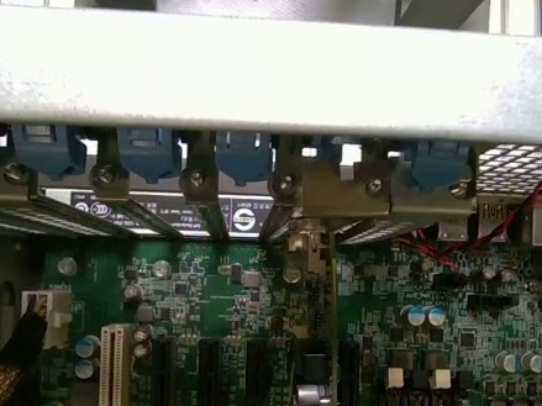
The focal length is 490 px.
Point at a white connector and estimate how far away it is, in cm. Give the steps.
Position in the image: (54, 302)
Edge pixels: (46, 290), (46, 348)
Size in the image = 348 - 290 = 58 px
Physical size: about 2.3 cm
Distance = focal length * physical size / size in the image = 490 * 2.3 / 58 = 19.4 cm
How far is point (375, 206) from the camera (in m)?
0.11
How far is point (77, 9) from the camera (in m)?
0.07
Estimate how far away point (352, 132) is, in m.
0.07
